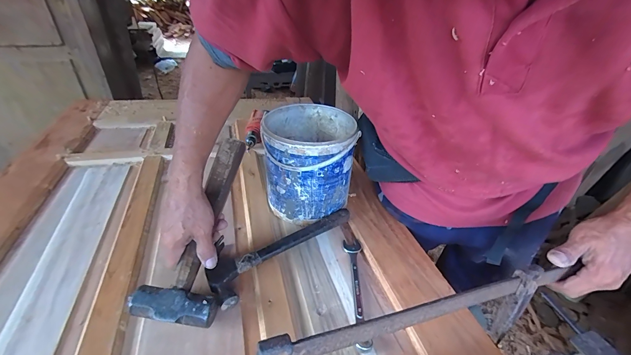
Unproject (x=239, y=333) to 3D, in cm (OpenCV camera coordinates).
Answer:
(-10.3, 21.3, 38.6)

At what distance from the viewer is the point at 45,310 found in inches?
15.29

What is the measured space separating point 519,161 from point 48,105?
4.445 feet

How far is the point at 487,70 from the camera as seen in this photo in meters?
0.223

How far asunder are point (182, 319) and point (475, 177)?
0.426m

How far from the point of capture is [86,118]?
0.842 meters

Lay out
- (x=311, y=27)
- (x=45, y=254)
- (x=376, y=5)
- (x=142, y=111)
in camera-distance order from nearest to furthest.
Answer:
(x=376, y=5) < (x=311, y=27) < (x=45, y=254) < (x=142, y=111)

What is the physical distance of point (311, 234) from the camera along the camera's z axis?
1.700ft

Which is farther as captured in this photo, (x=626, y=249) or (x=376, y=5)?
(x=626, y=249)

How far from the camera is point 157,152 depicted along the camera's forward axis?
0.728 meters

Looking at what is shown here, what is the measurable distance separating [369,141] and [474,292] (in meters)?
0.264

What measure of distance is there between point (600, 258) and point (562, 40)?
12.21 inches

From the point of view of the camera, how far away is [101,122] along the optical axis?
33.06 inches

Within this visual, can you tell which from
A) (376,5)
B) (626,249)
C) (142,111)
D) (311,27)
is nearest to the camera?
(376,5)

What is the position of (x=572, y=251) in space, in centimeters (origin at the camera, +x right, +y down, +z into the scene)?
(31.9, 9.2, 35.2)

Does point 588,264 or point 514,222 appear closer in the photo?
point 588,264

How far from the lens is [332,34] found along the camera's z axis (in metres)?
0.267

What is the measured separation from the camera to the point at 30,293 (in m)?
0.408

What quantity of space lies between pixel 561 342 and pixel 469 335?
1.149 m

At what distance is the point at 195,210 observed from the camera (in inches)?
15.14

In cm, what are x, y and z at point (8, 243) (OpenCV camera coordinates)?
(-52.2, 11.3, 48.1)

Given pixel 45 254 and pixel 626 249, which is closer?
pixel 626 249

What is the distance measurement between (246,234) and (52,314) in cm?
28.5
